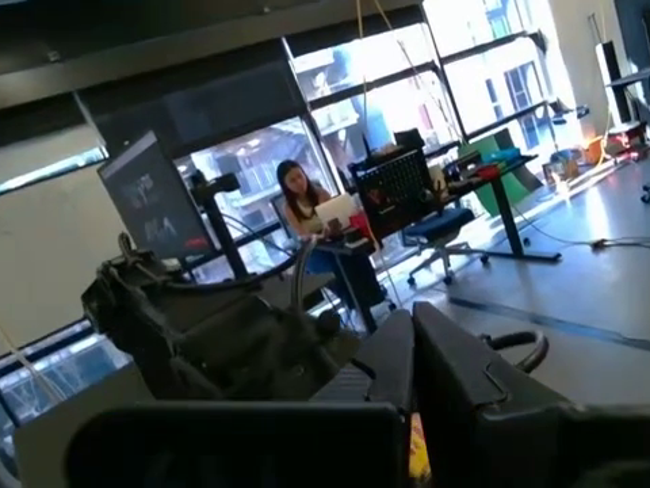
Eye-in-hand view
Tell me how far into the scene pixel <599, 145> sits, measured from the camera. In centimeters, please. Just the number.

482.5

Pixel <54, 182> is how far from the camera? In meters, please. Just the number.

3.094

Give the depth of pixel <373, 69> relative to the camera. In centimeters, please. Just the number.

413.6

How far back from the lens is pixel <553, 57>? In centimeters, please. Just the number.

457.4

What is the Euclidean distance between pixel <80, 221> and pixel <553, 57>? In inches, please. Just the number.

188.6

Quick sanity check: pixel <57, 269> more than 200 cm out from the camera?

Yep.

